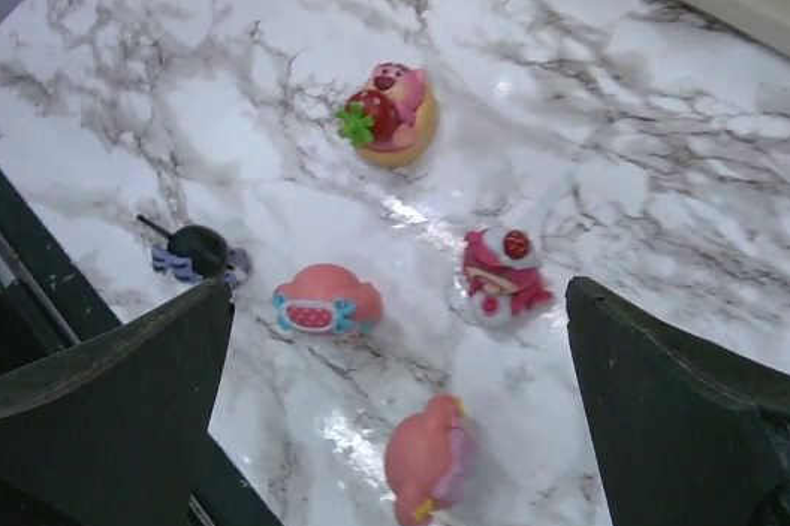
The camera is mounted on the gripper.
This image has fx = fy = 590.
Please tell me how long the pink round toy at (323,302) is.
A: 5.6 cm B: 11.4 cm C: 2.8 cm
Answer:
A: 5.6 cm
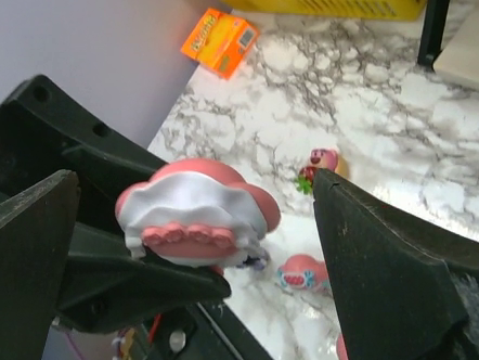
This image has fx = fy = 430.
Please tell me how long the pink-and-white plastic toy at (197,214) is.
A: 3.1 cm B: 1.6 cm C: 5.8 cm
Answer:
C: 5.8 cm
